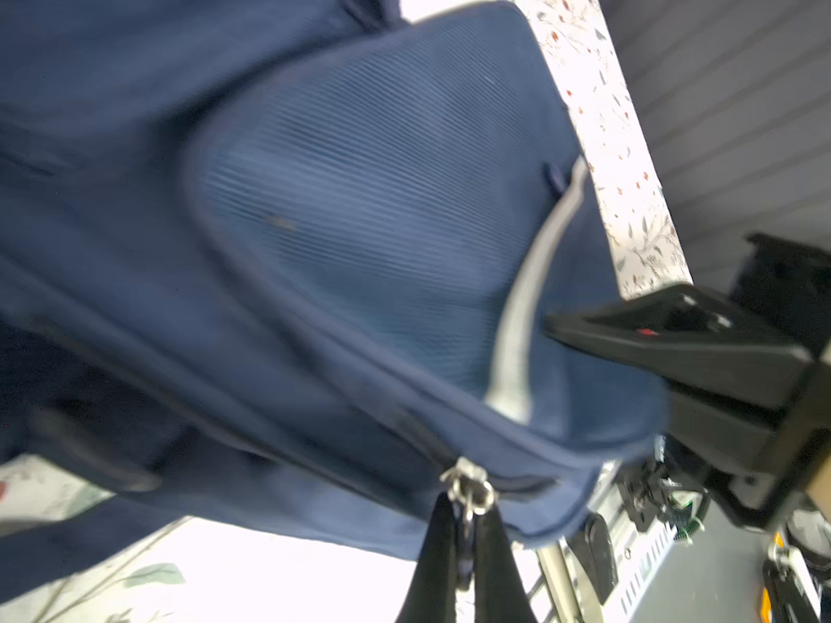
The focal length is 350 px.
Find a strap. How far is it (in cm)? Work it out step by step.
Position in the image: (65, 554)
Opposite edges: (53, 523), (73, 572)
Size in the image = sqrt((73 - 53)**2 + (572 - 523)**2) = 53 px
True size ~ 2.3 cm
Depth = focal length * true size / size in the image = 350 * 2.3 / 53 = 15.2 cm
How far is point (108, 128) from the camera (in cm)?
8.5
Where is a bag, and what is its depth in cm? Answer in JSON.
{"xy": [283, 230], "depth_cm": 9.0}
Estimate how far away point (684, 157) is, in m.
0.59
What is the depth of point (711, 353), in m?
0.12
